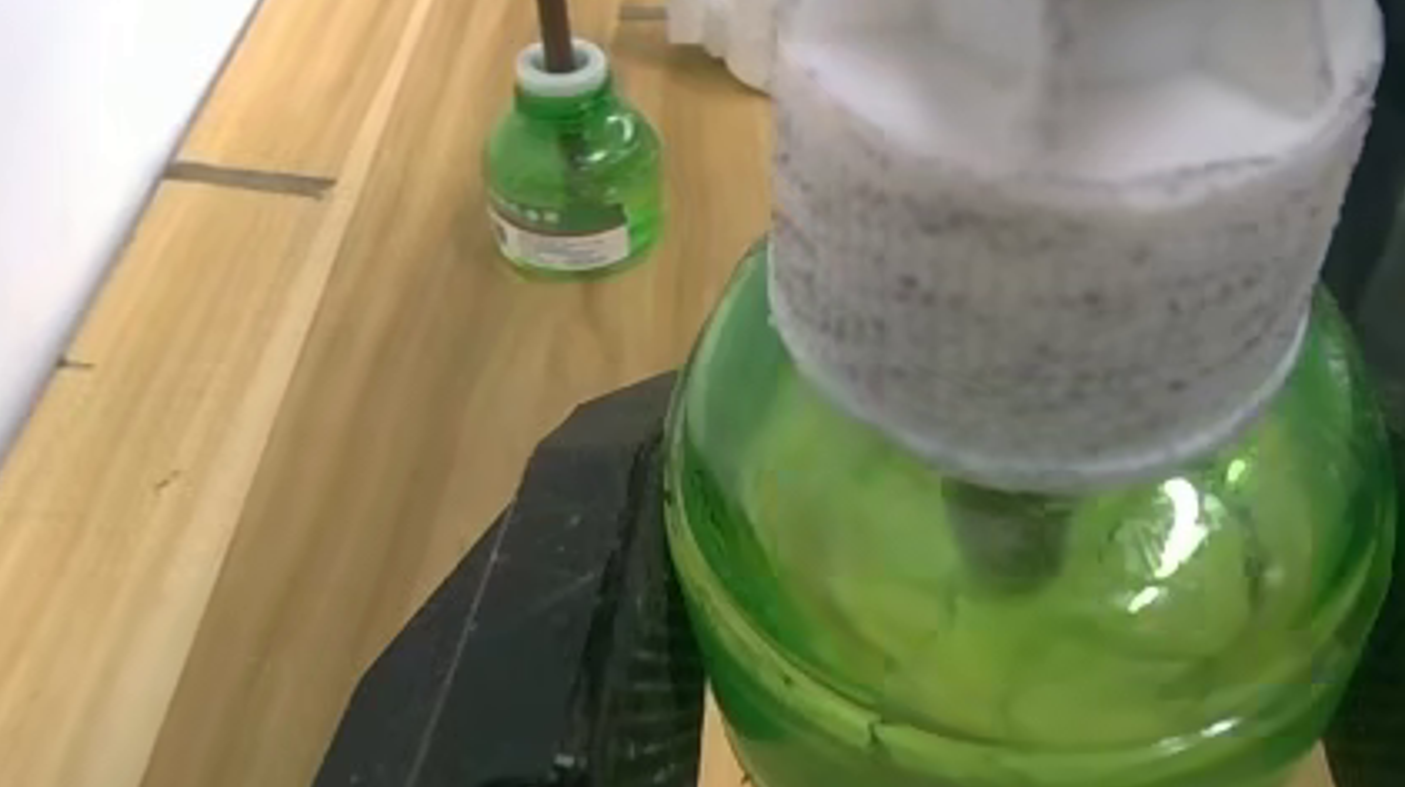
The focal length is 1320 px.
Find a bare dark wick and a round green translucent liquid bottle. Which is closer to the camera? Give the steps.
Bare dark wick: at (555, 21), depth ≈ 28.7 cm
Round green translucent liquid bottle: at (1022, 615), depth ≈ 6.3 cm
Compare the depths: 6.3 < 28.7
Closer: round green translucent liquid bottle
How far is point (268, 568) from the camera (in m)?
0.260
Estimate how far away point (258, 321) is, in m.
0.309
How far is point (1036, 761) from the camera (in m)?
0.065
